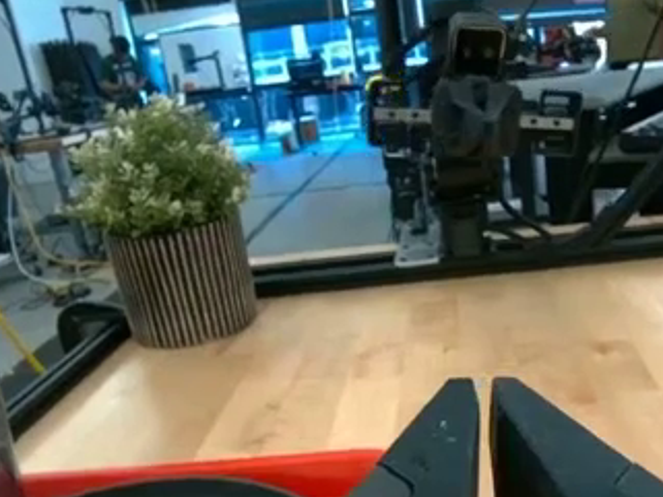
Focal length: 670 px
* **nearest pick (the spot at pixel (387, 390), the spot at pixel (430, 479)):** the spot at pixel (430, 479)
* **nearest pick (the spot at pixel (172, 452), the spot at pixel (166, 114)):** the spot at pixel (172, 452)
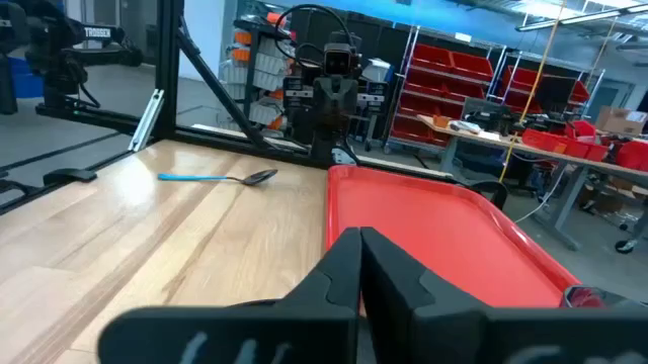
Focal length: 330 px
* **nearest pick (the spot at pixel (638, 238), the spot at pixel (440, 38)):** the spot at pixel (638, 238)
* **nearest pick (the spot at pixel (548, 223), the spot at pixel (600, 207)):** the spot at pixel (548, 223)
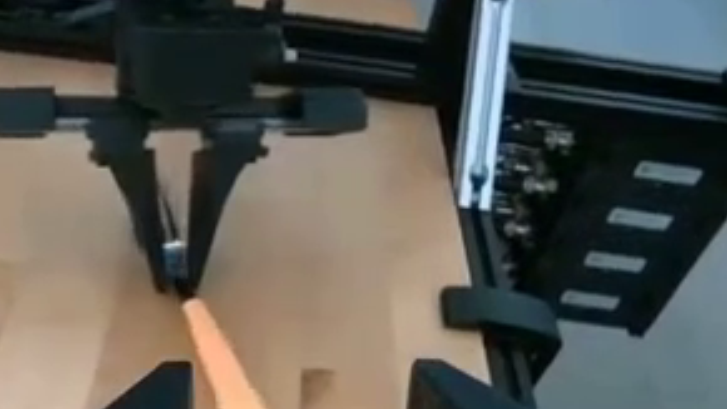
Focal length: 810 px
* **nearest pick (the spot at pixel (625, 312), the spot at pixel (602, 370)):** the spot at pixel (625, 312)
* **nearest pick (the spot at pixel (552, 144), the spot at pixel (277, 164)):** the spot at pixel (277, 164)
